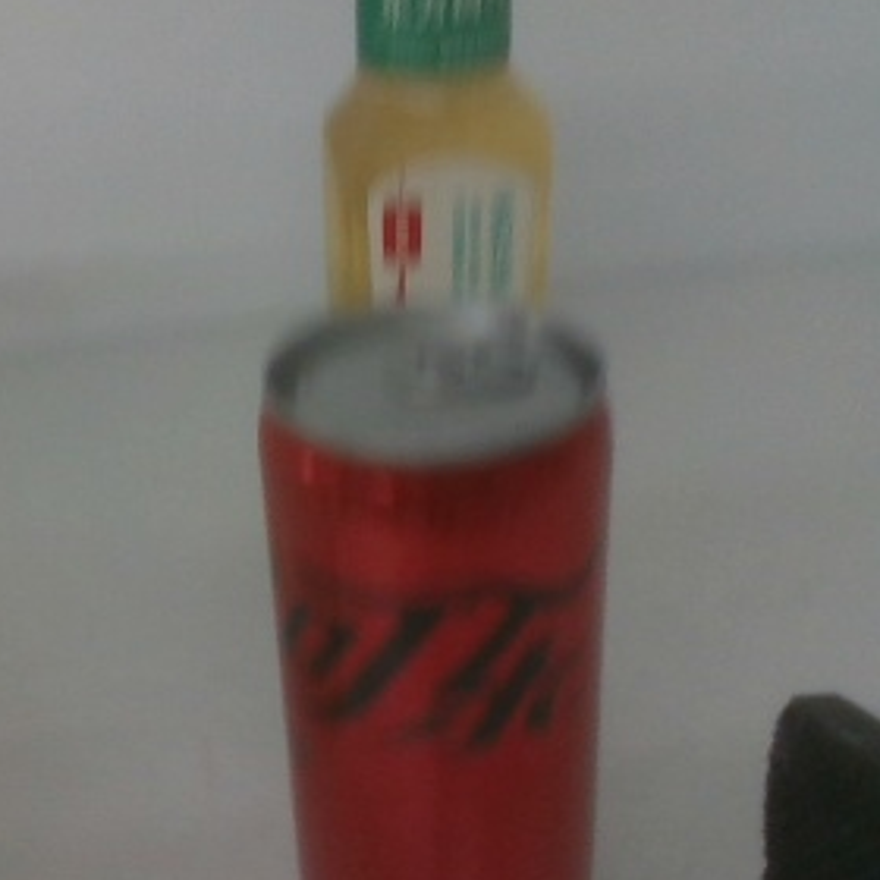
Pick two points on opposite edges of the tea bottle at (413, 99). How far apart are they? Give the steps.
Physical span ≈ 5.2 cm
Edge pixels: (341, 99), (539, 99)
Span in pixels = 539 − 341 = 198 px
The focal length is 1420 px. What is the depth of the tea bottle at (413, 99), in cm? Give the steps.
Depth = focal length × physical span / span in pixels = 1420 × 5.2 / 198 = 37.3 cm
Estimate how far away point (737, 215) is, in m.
0.60
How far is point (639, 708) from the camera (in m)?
0.37
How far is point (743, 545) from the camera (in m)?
0.43
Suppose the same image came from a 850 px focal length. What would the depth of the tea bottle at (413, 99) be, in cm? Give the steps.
Depth = focal length × physical span / span in pixels = 850 × 5.2 / 198 = 22.3 cm
